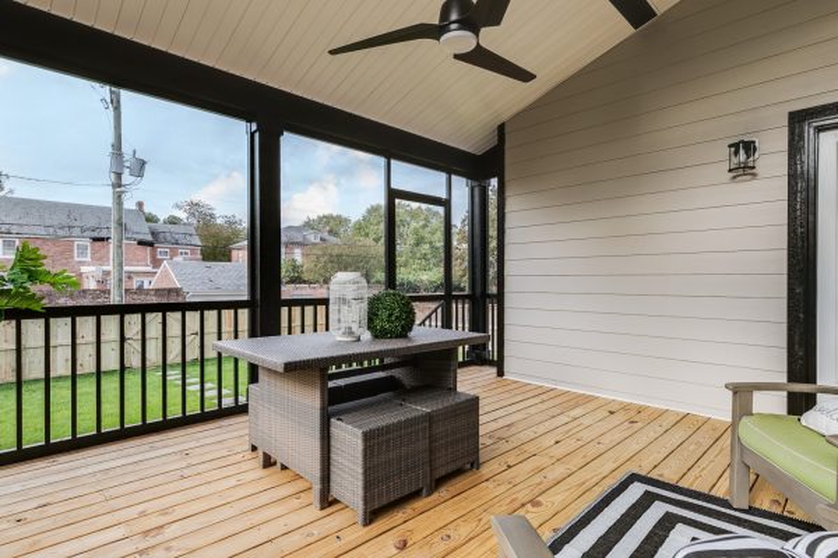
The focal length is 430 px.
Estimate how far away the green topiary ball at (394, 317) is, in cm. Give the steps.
Edge pixels: (391, 290), (391, 339)
Actual size ~ 28.8 cm
Apparent size = 339 - 290 = 49 px
Distance = focal length * actual size / apparent size = 430 * 28.8 / 49 = 252.7 cm
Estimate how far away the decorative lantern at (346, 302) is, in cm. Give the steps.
Edge pixels: (348, 271), (348, 341)
Actual size ~ 39.8 cm
Apparent size = 341 - 271 = 70 px
Distance = focal length * actual size / apparent size = 430 * 39.8 / 70 = 244.5 cm
